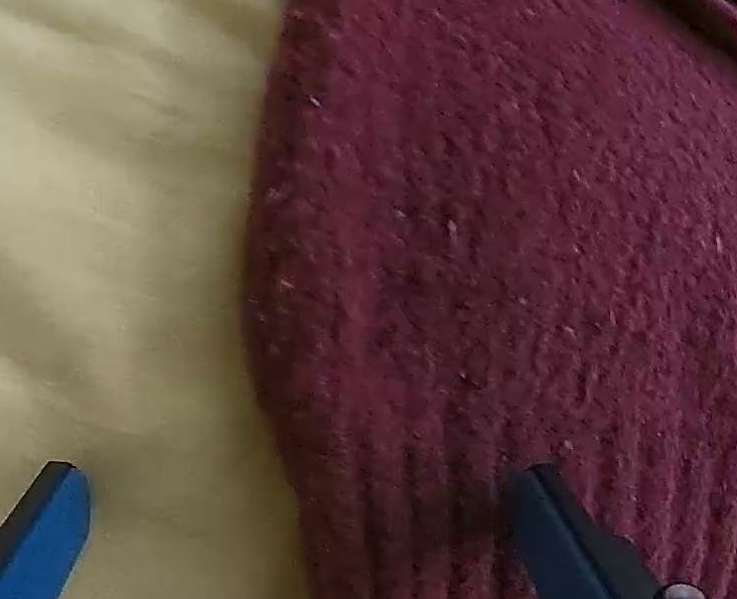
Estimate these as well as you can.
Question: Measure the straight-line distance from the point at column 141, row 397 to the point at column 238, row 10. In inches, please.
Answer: 4.4

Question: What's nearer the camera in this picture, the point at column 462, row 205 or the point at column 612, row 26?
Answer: point at column 462, row 205

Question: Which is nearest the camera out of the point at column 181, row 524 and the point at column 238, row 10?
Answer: point at column 181, row 524

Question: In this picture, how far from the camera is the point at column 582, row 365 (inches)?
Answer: 5.9

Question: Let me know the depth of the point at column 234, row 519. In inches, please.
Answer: 5.2

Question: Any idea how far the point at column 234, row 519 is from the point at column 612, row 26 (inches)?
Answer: 7.7

